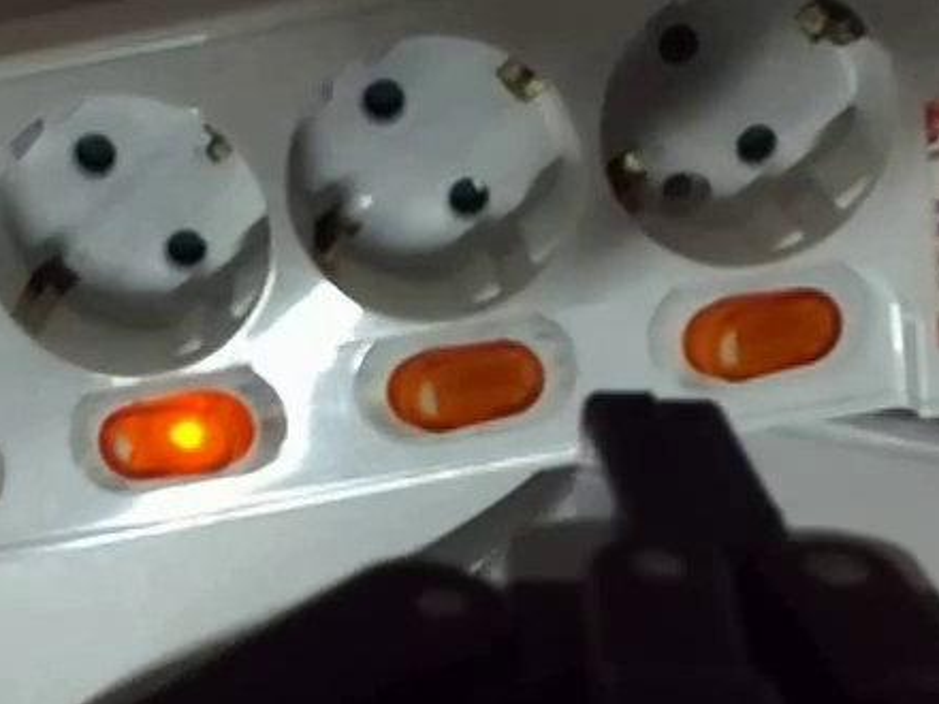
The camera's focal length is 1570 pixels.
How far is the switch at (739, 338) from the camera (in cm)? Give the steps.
Real span ≈ 2.3 cm
Edge pixels: (681, 347), (842, 324)
Span in pixels = √((842 − 681)² + (347 − 324)²) = 163 px
Distance = focal length × real span / span in pixels = 1570 × 2.3 / 163 = 22.2 cm
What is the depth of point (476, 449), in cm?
22.4
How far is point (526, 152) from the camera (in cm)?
22.1
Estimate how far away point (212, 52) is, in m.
0.201
